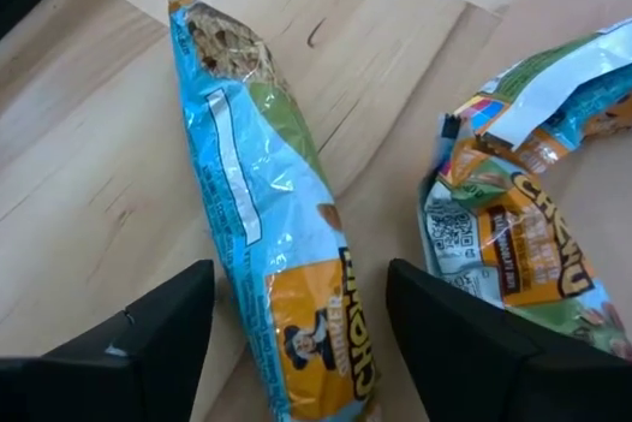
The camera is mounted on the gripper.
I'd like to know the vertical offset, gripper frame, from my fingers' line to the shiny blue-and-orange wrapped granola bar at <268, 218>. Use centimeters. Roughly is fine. 2 up
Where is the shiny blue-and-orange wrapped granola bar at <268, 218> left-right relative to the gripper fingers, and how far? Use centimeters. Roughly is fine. 1 left
